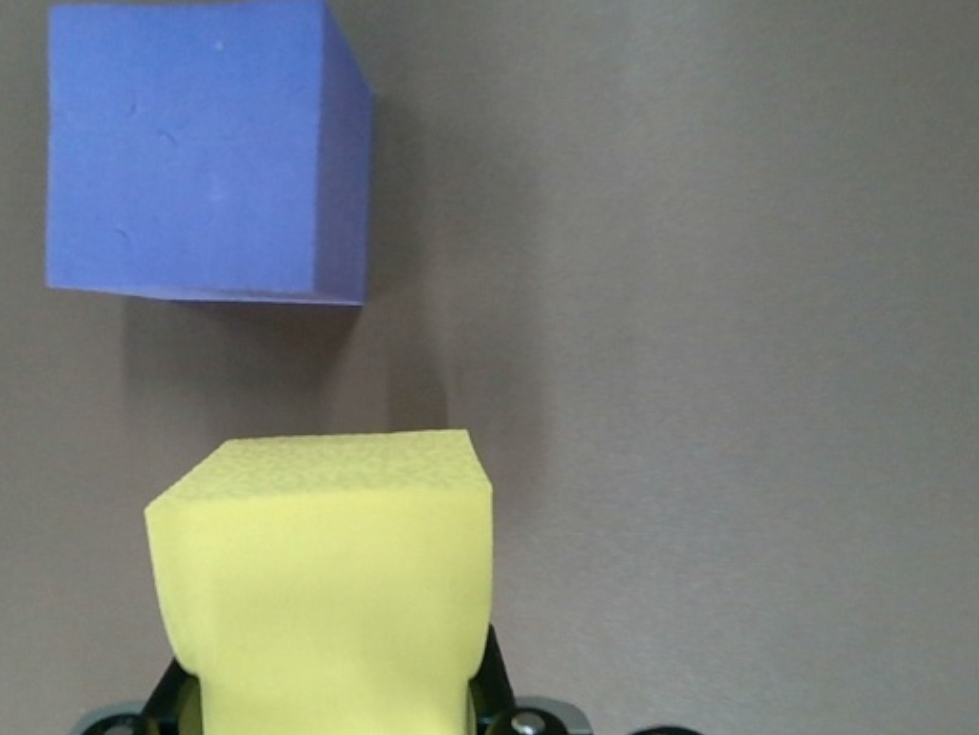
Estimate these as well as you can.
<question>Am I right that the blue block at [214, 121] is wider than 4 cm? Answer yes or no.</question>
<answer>yes</answer>
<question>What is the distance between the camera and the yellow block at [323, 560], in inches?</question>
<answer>The depth is 4.9 in.</answer>
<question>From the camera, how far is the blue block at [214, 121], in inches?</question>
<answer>The blue block at [214, 121] sits about 5.7 in away.</answer>
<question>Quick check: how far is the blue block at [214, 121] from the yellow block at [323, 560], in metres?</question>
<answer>Around 0.088 m.</answer>
